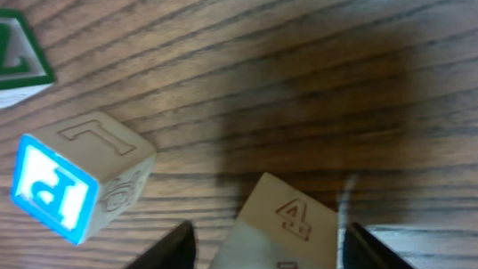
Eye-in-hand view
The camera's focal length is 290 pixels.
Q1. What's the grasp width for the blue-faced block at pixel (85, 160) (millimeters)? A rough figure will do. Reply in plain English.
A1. 43 millimeters, roughly.

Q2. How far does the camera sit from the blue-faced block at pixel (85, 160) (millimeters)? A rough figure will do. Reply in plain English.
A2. Estimated at 90 millimeters.

